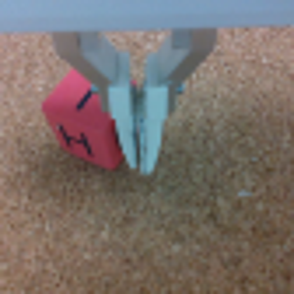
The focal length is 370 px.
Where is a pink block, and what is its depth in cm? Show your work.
Location: (78, 120)
Edge pixels: (58, 84), (106, 165)
Size in pixels = sqrt((106 - 58)**2 + (165 - 84)**2) = 94 px
Actual size ~ 4.5 cm
Distance from the camera = focal length * actual size / size in pixels = 370 * 4.5 / 94 = 17.7 cm
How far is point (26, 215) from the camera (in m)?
0.184
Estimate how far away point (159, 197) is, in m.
0.185
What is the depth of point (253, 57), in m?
0.230
